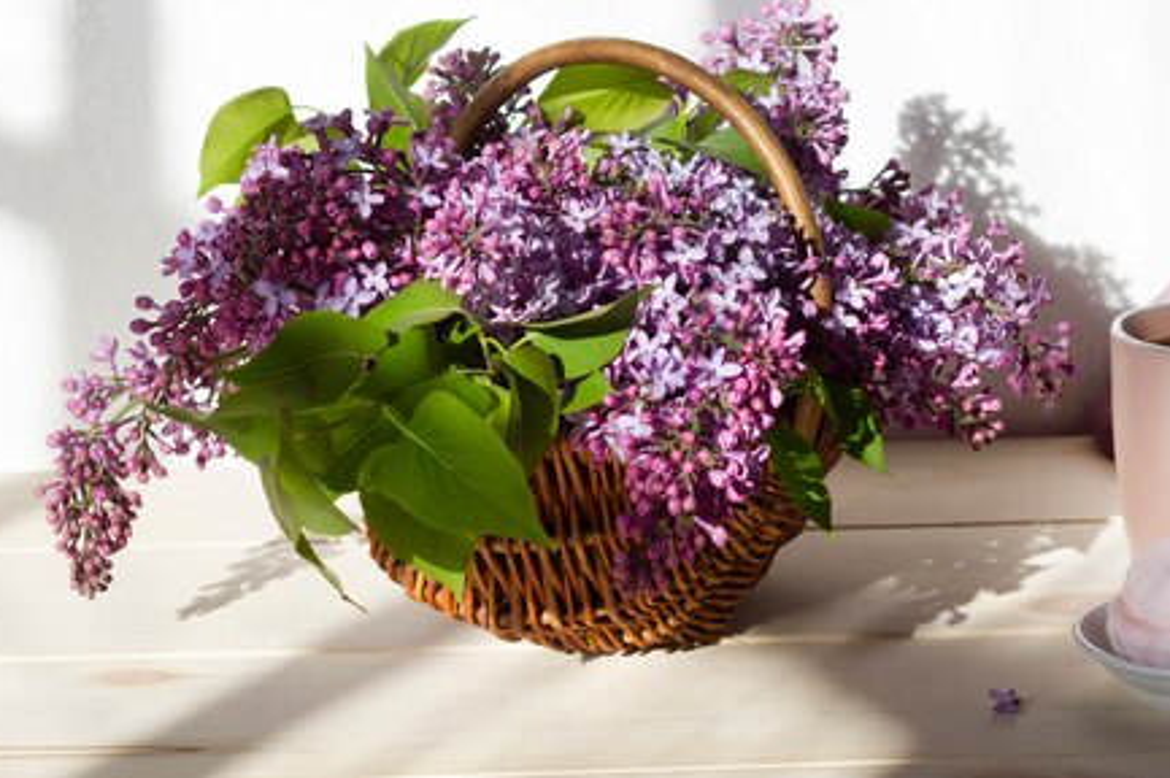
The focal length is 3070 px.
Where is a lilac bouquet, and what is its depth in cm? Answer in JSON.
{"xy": [544, 309], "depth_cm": 100.7}
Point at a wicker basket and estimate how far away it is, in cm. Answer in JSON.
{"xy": [598, 493], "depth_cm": 102.8}
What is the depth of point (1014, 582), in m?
1.16
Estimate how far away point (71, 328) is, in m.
1.36
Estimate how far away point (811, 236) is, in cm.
104.7
